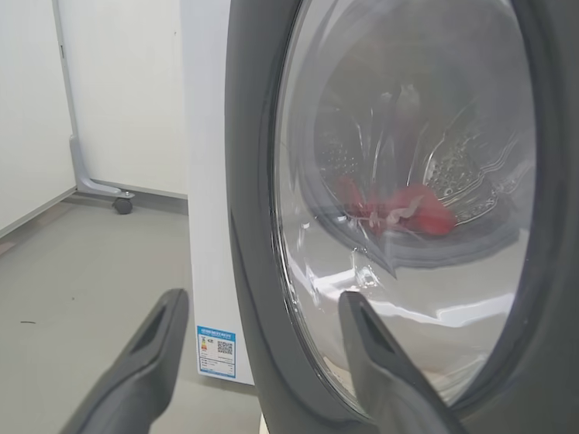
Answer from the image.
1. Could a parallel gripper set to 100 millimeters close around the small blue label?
Yes.
